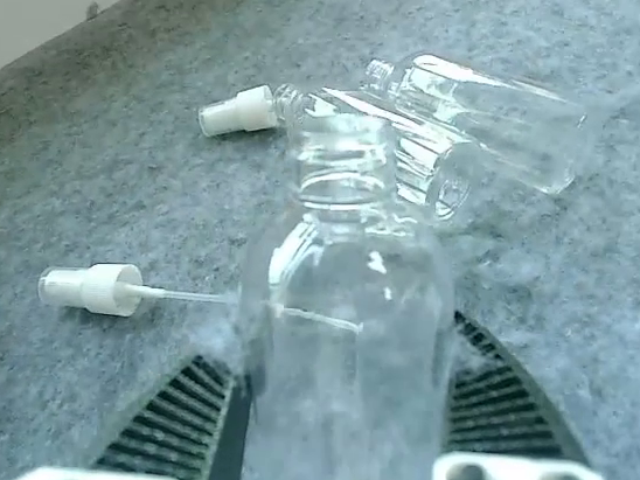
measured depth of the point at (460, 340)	10.7 cm
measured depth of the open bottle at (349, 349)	10.3 cm
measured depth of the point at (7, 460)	20.5 cm
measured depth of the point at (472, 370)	10.2 cm
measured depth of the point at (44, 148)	33.0 cm
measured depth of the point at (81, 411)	21.2 cm
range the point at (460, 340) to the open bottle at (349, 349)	2.3 cm
